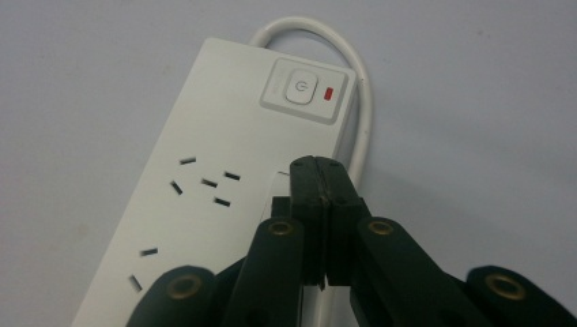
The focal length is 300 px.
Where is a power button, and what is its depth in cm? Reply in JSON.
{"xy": [304, 81], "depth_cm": 14.5}
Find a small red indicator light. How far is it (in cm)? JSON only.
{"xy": [330, 89], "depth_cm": 14.3}
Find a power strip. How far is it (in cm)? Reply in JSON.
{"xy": [259, 113], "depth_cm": 14.5}
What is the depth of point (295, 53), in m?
0.182
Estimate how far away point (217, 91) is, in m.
0.150
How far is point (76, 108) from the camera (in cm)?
18.3
